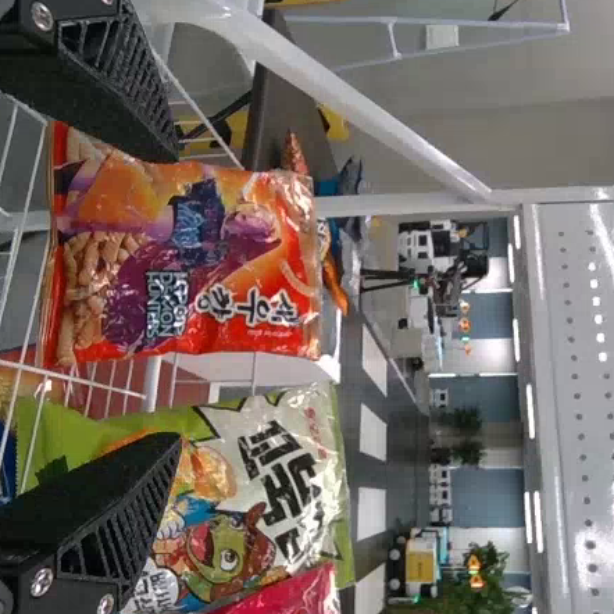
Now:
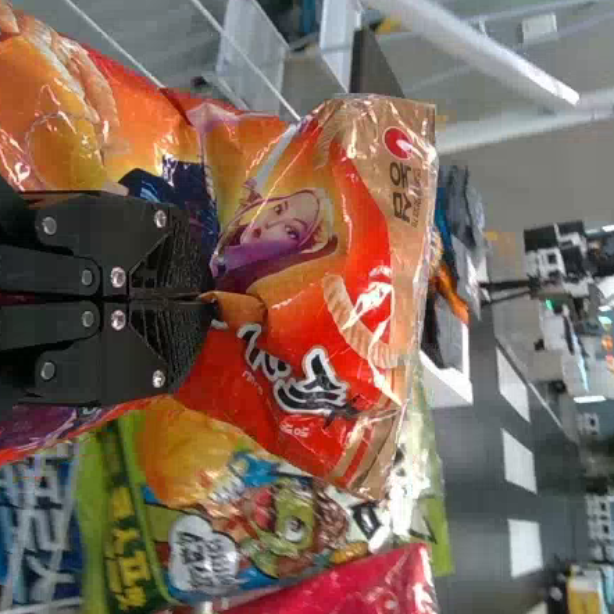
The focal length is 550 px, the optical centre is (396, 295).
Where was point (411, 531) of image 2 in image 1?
[322, 552]
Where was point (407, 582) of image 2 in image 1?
[319, 598]
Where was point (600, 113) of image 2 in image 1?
[506, 207]
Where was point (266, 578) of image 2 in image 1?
[201, 603]
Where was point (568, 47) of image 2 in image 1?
[466, 60]
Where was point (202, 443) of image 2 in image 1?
hidden
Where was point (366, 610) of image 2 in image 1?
out of view
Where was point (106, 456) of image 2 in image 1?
hidden
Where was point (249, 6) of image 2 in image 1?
out of view
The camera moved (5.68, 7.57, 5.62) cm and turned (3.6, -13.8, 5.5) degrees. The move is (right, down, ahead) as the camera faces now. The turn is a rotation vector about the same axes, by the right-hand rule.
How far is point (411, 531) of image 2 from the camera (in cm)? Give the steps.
Same point in image 1: (322, 552)
Lens distortion: small
Corrected for the turn = (322, 552) rotated by (-3.6, 13.8, -5.5) degrees = (482, 596)
Shift in x = 482 - 411 = 71 px
Pixels from centre = 482 - 396 = 86 px
Depth = (focal length * move right - pixels from centre * move ahead) / shift = (550 * 5.68 - 86 * 5.62) / 71 = (3124 - 483.32) / 71 = 2640.68 / 71 = 37.2 cm
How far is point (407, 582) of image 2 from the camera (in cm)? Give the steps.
Same point in image 1: (319, 598)
Lens distortion: small
Corrected for the turn = (319, 598) rotated by (-3.6, 13.8, -5.5) degrees = (484, 645)
Shift in x = 484 - 407 = 77 px
Pixels from centre = 484 - 396 = 88 px
Depth = (focal length * move right - pixels from centre * move ahead) / shift = (550 * 5.68 - 88 * 5.62) / 77 = (3124 - 494.56) / 77 = 2629.44 / 77 = 34.1 cm
